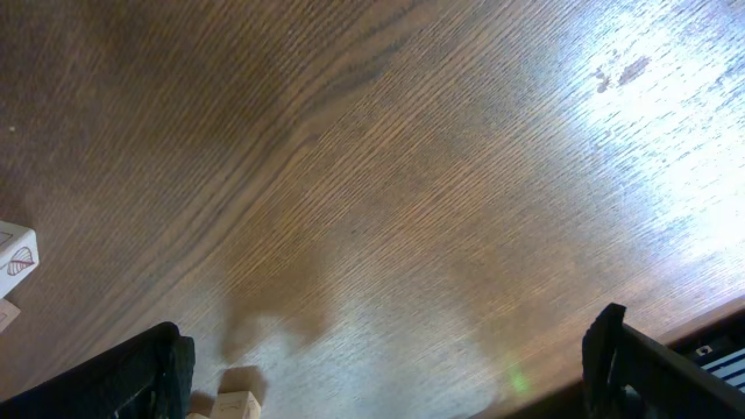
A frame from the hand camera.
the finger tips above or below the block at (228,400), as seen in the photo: above
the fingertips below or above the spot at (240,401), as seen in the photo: above
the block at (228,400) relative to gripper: left by 4.7 inches, then down by 8.1 inches, then forward by 5.7 inches
